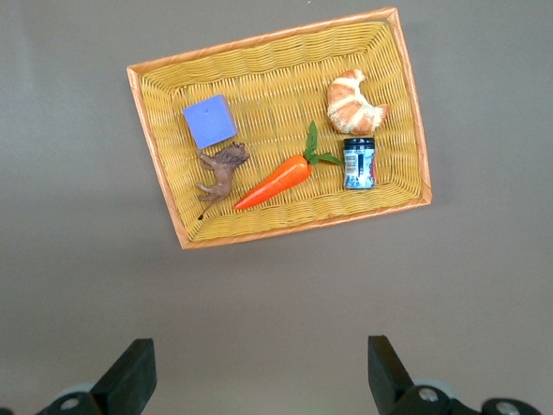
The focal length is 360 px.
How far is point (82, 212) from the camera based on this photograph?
0.612 meters

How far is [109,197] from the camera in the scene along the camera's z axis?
0.606m

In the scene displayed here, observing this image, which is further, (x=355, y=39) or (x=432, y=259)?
(x=432, y=259)

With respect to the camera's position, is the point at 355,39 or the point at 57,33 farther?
the point at 57,33

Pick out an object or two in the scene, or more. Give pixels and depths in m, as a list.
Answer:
- yellow tray (163, 172): 0.534 m

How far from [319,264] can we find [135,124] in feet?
1.236

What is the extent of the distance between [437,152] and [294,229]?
26.3 cm

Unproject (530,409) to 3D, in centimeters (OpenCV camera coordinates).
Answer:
(6.7, 5.3, 9.2)

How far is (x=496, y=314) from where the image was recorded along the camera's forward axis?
1.991 ft

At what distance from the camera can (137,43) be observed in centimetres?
57.0

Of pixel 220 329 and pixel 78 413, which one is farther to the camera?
pixel 220 329

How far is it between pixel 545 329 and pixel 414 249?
274 mm

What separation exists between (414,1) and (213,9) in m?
0.307

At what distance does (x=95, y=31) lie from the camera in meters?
0.571

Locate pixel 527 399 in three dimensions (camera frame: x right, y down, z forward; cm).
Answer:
(44.7, 34.3, 62.5)

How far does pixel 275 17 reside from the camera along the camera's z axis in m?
0.554

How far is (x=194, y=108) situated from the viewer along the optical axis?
0.525m

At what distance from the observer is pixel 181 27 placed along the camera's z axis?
56.3 centimetres
